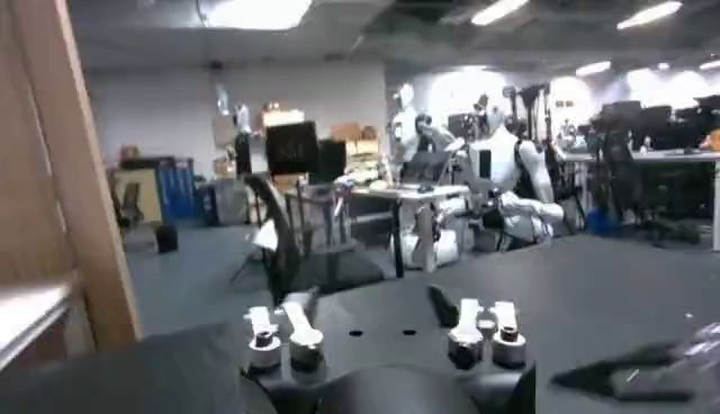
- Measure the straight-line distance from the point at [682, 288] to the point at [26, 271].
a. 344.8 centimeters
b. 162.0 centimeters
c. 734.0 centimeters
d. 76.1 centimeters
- b
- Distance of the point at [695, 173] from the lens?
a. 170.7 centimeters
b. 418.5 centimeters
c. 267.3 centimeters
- c
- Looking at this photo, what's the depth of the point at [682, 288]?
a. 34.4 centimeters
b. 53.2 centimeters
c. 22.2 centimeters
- b
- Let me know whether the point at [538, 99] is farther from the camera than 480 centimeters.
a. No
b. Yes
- a
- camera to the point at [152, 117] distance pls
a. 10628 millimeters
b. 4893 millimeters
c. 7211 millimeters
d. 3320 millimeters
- c
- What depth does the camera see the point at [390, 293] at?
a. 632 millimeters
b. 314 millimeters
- a
